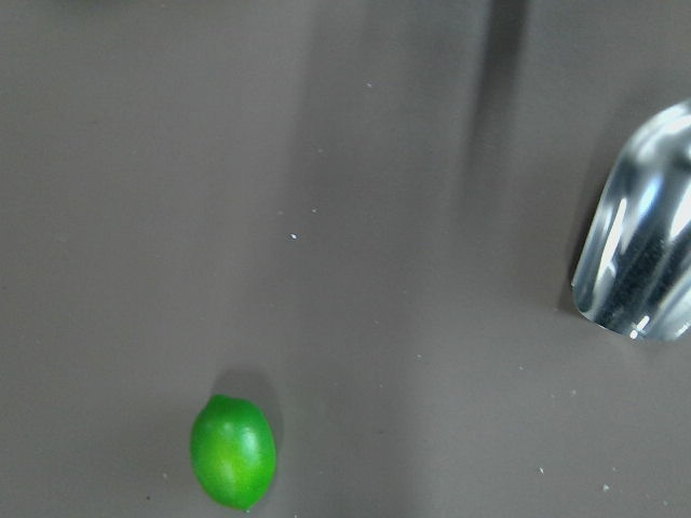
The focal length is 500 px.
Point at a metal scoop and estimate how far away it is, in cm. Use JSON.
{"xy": [632, 277], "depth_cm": 30.3}
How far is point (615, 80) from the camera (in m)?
0.32
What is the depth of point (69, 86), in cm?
38.0
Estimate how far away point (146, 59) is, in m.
0.37
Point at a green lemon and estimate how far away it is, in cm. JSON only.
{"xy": [231, 442], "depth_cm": 31.2}
